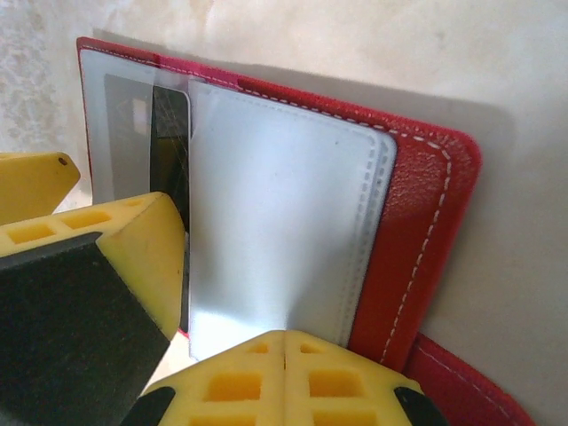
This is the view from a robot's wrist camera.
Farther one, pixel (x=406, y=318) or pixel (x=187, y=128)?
pixel (x=187, y=128)
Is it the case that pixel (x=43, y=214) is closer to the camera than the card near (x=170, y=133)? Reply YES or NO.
NO
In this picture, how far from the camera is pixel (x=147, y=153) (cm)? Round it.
approximately 12 centimeters
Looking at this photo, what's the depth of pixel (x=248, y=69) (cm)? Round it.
approximately 9 centimeters
